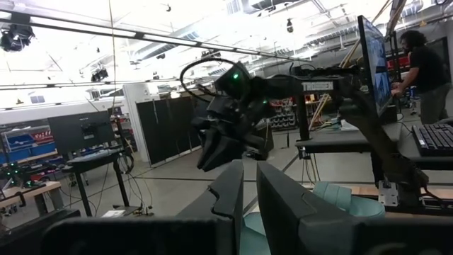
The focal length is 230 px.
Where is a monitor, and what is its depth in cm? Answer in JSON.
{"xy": [82, 130], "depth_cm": 276.8}
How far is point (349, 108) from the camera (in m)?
0.581
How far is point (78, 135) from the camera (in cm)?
272.8
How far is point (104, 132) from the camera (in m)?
2.970
